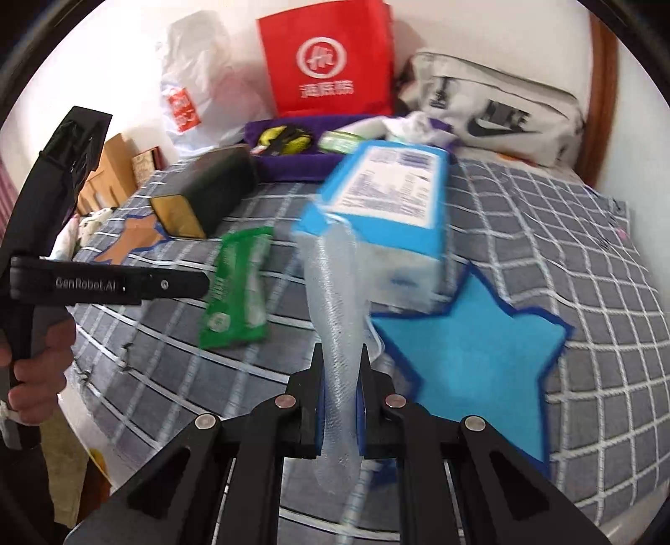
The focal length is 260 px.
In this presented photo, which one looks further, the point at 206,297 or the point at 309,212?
the point at 206,297

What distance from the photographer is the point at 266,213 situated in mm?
265

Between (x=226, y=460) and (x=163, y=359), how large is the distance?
14.5 cm

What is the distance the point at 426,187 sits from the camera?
16.6cm

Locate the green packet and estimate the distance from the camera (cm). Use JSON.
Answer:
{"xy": [238, 289], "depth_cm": 19.5}

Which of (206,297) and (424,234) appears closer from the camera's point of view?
(424,234)

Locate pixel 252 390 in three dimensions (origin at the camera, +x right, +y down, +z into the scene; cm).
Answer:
(-5.4, 6.5, 14.4)

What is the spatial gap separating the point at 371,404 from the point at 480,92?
468 mm

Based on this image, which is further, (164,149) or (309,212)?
(164,149)

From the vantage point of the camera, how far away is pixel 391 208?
0.500 ft

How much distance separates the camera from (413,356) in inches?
5.78

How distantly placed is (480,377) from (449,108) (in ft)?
1.363

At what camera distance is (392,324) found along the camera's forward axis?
0.163 metres

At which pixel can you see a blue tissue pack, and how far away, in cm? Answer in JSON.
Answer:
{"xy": [385, 201], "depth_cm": 15.8}

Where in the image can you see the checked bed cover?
[586,293]

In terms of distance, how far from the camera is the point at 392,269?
147mm

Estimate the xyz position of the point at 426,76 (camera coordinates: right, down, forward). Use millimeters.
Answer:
(148, -361, 320)

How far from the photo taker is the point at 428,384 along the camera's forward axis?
13.5cm

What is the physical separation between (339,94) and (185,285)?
1.387ft

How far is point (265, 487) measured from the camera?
1.70 inches
